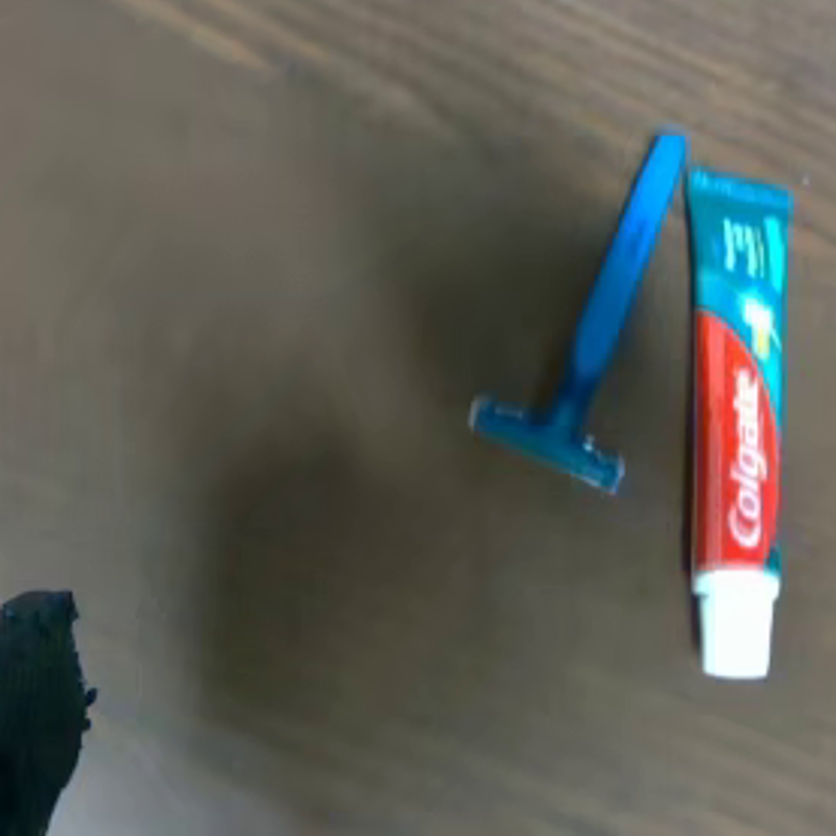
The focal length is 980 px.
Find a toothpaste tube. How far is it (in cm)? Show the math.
Pixel: (740, 212)
Opposite edges: (737, 179), (737, 677)
Apparent span = 677 − 179 = 498 px
Physical span ≈ 14.6 cm
Distance = focal length × physical span ÷ apparent span = 980 × 14.6 ÷ 498 = 28.7 cm
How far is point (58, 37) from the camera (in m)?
0.279
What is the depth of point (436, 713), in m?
0.234
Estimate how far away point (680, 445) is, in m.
0.276
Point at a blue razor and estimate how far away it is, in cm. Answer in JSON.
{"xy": [544, 433], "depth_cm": 26.4}
